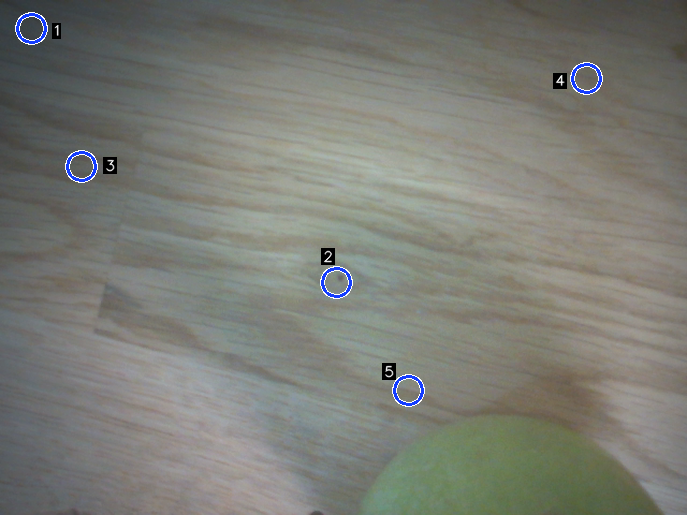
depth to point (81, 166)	7.0 inches
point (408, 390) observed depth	7.0 inches
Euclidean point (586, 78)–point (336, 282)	3.2 inches
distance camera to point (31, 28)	6.9 inches
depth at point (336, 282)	6.9 inches
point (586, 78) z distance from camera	6.5 inches
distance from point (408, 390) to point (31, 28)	5.5 inches
